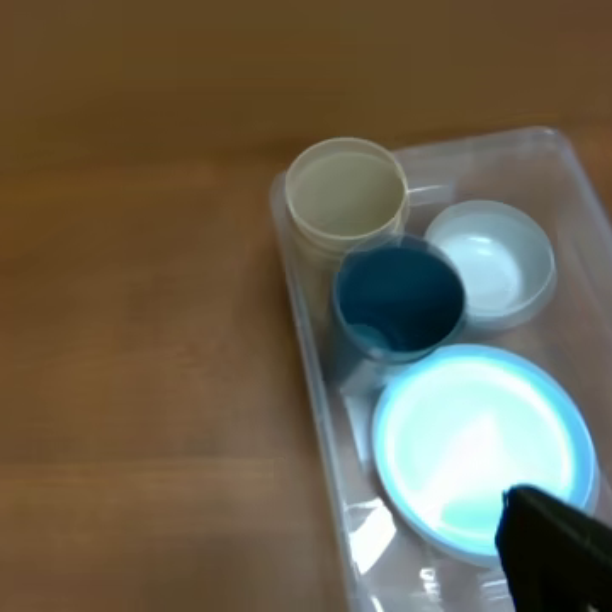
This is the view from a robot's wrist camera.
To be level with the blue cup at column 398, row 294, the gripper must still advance three hundred forty-six millimetres.
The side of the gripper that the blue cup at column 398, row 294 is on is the right.
